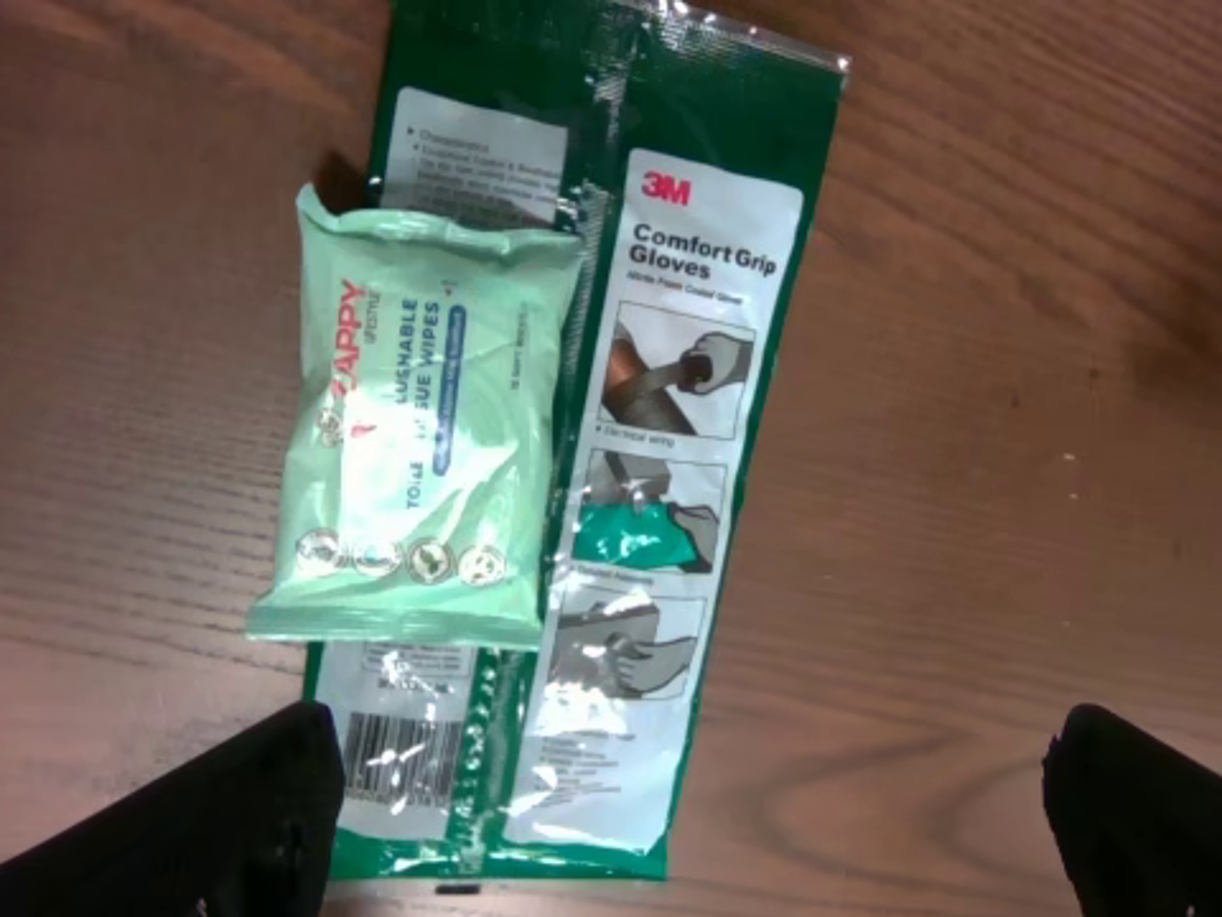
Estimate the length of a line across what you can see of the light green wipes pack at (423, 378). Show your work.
Physical size: about 12.5 cm
Opposite edges: (394, 638), (442, 220)
Size in the image = sqrt((442 - 394)^2 + (638 - 220)^2) = 421 px
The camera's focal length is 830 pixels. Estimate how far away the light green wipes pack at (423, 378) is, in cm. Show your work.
Depth = focal length * physical size / size in the image = 830 * 12.5 / 421 = 24.6 cm
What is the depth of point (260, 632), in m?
0.238
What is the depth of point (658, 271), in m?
0.258
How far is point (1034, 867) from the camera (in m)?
0.390
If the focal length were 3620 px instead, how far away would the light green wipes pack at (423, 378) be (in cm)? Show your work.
Depth = focal length * physical size / size in the image = 3620 * 12.5 / 421 = 107.5 cm
